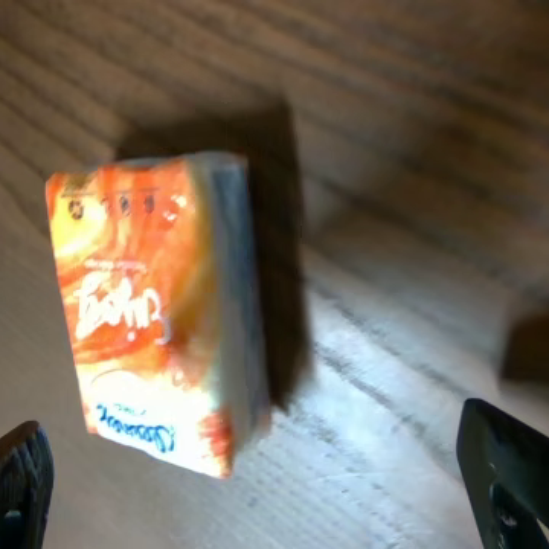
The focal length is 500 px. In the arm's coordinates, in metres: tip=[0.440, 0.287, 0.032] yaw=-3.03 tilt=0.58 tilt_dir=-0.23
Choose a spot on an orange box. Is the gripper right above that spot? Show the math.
Orange box: at (150, 215)
Where the gripper would land: (312, 384)
Error right in the picture ~ -0.023 m
Error up in the picture ~ 0.044 m
Picture right, in the arm's axes = (cos(yaw), sin(yaw)) = (cos(-3.03), sin(-3.03)) = (-0.994, -0.111)
Picture up, in the arm's axes = (-sin(yaw), cos(yaw)) = (0.111, -0.994)
Move = error right * picture right + error up * picture up = -0.023 * (-0.994, -0.111) + 0.044 * (0.111, -0.994) = (0.028, -0.041) m
Goal = tip + move = (0.440, 0.287) + (0.028, -0.041) = (0.468, 0.246) m
Distance to move = sqrt(0.028**2 + (-0.041)**2) = 0.050 m
Lined up (within 0.02 m)? 0.050 >= 0.02, so no
